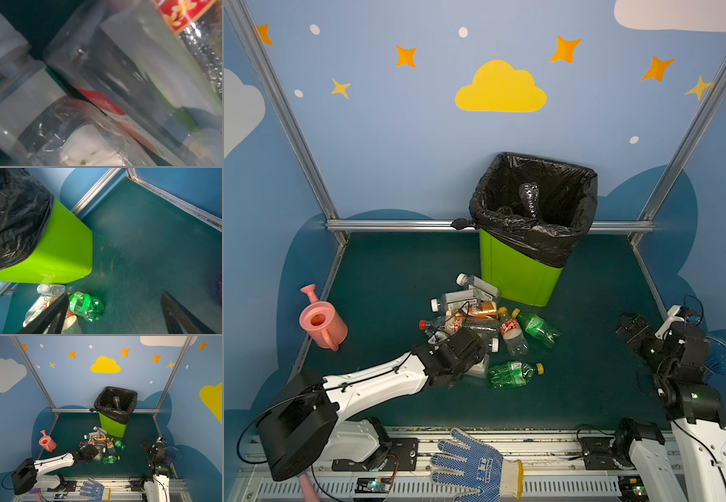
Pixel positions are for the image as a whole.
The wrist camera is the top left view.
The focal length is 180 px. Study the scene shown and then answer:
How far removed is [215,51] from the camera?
9.4 centimetres

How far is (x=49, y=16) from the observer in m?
0.113

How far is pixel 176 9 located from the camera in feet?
0.263

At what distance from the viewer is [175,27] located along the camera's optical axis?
0.083 metres

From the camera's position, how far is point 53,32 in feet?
0.378

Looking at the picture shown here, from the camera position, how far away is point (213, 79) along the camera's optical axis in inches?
3.94

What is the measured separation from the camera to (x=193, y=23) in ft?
0.274

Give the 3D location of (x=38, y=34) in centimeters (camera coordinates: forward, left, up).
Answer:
(11.2, 4.2, 2.6)

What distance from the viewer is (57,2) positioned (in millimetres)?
114

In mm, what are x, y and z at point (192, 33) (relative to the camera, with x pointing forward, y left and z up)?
(85, -39, 22)

